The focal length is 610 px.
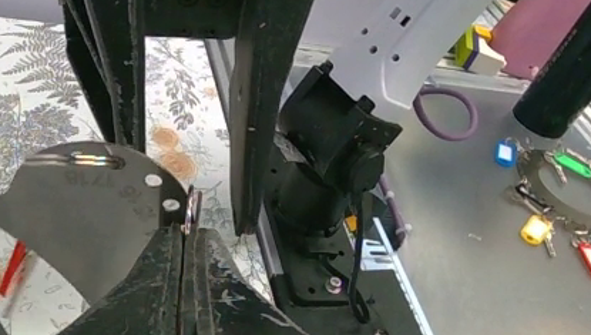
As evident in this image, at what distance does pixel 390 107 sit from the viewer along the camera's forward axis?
48.2 cm

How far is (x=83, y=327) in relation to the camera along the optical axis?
0.265 ft

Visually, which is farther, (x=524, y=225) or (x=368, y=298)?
(x=524, y=225)

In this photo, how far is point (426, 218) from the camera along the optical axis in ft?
2.139

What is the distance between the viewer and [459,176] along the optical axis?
726 mm

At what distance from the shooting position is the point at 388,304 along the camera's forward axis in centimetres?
54.4

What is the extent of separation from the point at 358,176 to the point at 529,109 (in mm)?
444

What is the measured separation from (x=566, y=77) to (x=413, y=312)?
420 mm

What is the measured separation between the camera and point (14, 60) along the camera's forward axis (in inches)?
24.31

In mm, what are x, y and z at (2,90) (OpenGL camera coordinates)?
(-294, 77, -577)

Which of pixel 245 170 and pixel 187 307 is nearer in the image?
pixel 187 307

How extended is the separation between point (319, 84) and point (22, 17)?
0.424 m

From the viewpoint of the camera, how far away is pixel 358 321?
1.692ft

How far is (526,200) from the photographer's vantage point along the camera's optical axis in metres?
0.730

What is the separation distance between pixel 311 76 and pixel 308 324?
0.649 feet

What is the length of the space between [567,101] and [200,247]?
2.598 ft

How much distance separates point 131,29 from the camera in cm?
15.0

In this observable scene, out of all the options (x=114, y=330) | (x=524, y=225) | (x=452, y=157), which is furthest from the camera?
(x=452, y=157)

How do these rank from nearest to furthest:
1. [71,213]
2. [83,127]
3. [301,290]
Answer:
[71,213] < [301,290] < [83,127]

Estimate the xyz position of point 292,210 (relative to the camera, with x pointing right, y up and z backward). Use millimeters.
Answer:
(-5, -38, -549)

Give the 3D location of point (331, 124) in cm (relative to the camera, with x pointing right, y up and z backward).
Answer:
(2.5, 3.3, -48.2)

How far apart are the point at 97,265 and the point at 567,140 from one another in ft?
2.705

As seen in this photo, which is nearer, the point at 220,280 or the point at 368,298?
the point at 220,280
